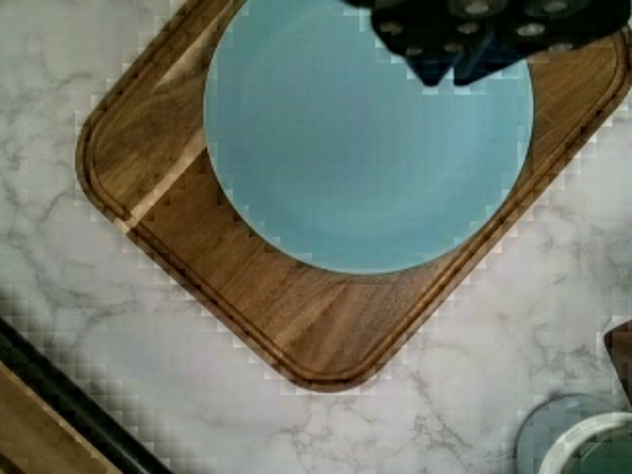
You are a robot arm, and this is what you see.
How far from the spot at <143, 249> is the wooden tray at <297, 326>?
Answer:
roughly 14.3 cm
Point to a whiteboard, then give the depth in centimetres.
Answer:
not visible
Point to the teal plate, then give the depth in centimetres.
Answer:
<366, 168>, 47.8 cm
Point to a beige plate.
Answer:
beige plate not visible
